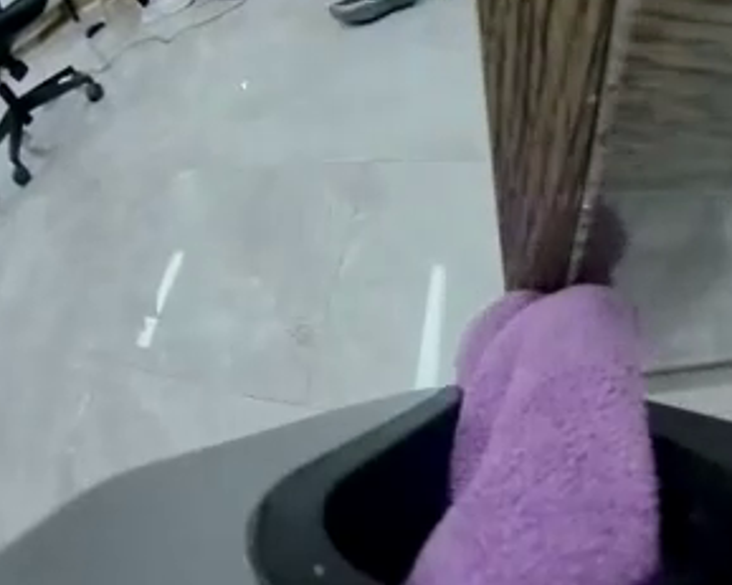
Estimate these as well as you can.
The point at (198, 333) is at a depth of 622 millimeters.
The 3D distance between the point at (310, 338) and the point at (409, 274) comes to 161 millimeters.
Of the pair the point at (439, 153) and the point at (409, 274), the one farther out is the point at (439, 153).
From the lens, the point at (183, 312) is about 650 millimeters away.
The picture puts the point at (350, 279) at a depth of 571 millimeters.
